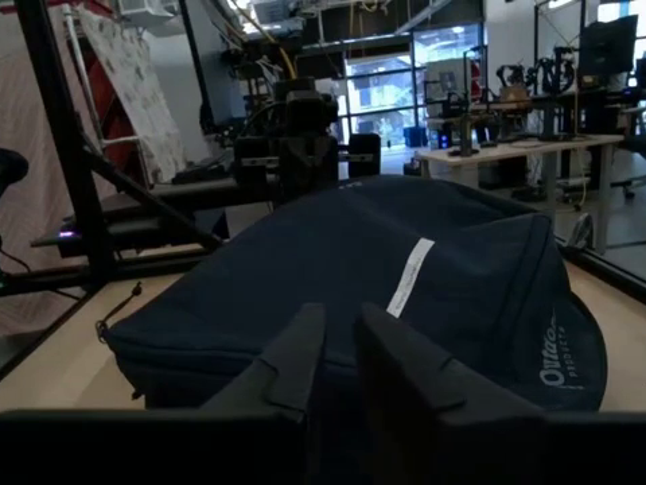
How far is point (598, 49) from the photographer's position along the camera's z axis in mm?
3454

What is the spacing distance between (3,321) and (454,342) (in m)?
2.715

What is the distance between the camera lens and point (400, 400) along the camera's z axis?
2.81 inches

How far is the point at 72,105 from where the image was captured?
2.202 ft

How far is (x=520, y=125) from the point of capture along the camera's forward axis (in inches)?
145.32

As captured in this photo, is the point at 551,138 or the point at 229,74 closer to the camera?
the point at 229,74

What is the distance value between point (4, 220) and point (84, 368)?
2.056 m

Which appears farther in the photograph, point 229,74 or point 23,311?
point 23,311

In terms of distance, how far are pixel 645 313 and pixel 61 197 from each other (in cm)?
229.1

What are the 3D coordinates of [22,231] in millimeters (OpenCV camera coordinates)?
(-1482, -57, 2061)

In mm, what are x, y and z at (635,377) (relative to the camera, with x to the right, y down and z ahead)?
(248, 107, 356)

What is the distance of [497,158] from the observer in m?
2.619

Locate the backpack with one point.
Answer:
(407, 310)

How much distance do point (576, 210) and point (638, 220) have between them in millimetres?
399

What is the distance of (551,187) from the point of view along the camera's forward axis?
3.313 m

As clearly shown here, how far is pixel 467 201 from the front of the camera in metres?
0.425

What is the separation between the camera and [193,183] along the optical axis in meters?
1.154
